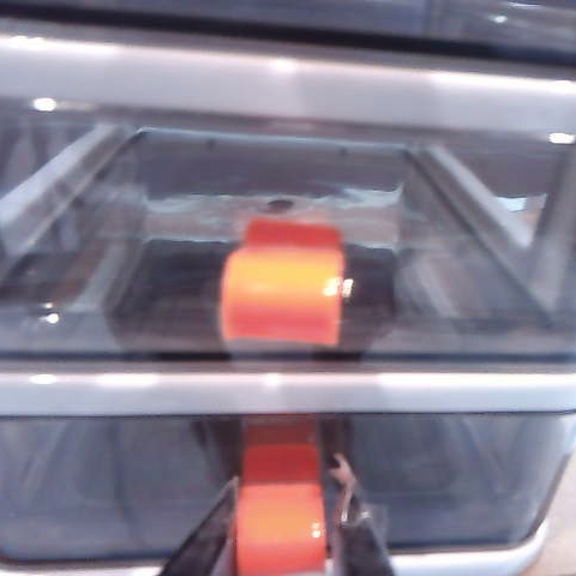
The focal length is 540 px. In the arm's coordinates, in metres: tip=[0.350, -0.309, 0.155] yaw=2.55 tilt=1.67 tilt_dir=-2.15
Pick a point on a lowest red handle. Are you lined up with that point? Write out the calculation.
Lowest red handle: at (281, 527)
Where the gripper would land if it went straight down: (291, 507)
Gap right in the image ≈ -0.002 m
Gap up in the image ≈ -0.001 m
Image right, in the arm's axes = (cos(yaw), sin(yaw)) = (cos(2.55), sin(2.55)) = (-0.830, 0.558)
Image up, in the arm's axes = (-sin(yaw), cos(yaw)) = (-0.558, -0.830)
Move = gap right × image right + gap up × image up = -0.002 × (-0.830, 0.558) + (-0.001) × (-0.558, -0.830) = (0.002, 0.000) m
Target = tip + move = (0.350, -0.309) + (0.002, 0.000) = (0.352, -0.309) m
Length of the move = √(0.002² + 0.000²) = 0.002 m
Lined up (within 0.02 m)? 0.002 < 0.02, so yes
